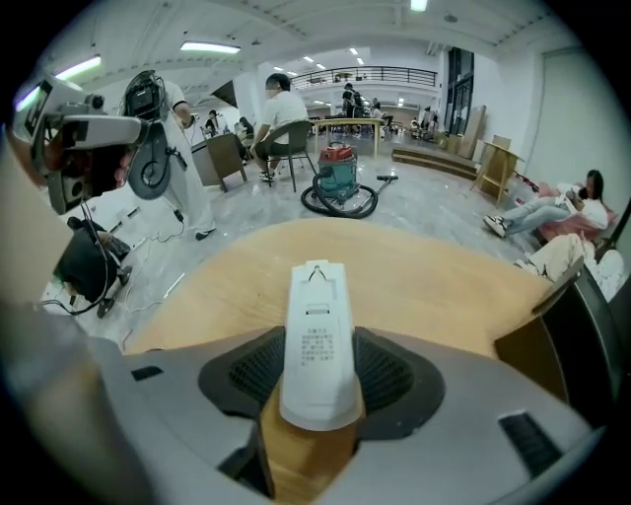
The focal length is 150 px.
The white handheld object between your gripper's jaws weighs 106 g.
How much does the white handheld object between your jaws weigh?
106 g
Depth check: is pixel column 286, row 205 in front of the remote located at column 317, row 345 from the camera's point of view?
No.
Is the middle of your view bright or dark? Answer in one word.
Bright
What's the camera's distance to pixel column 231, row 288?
Around 0.158 metres.
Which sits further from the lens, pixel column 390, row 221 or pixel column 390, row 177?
Pixel column 390, row 177.
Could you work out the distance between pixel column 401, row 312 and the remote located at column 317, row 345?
Around 0.085 metres.
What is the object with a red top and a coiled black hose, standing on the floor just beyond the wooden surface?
It is a vacuum cleaner.
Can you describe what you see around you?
I'm looking across a wooden surface at a large, bright indoor room with a pale, shiny floor and white walls. Several people are around, some seated and some standing, along with chairs, tables and a vacuum cleaner with a hose. A railing runs along an upper level at the back.
